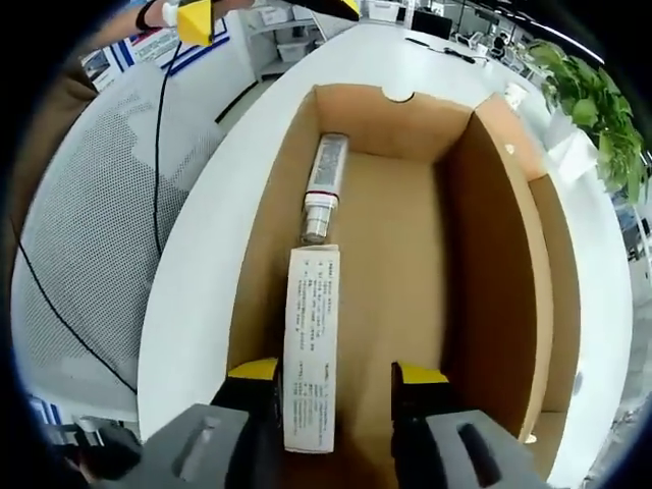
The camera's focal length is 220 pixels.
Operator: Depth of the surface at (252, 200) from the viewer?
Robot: 20.4 cm
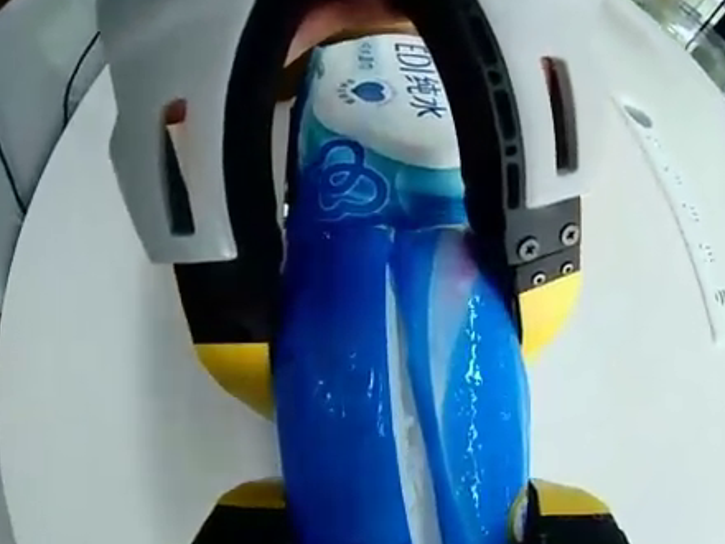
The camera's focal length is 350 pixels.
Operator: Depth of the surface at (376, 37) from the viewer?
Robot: 16.2 cm
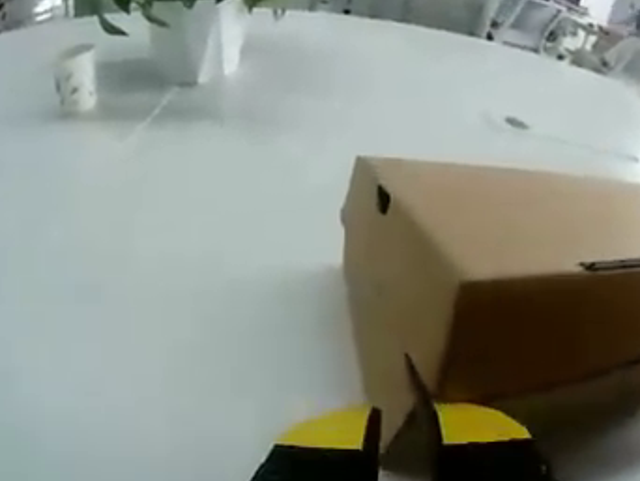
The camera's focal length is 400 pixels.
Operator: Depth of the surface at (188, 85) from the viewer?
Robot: 51.2 cm
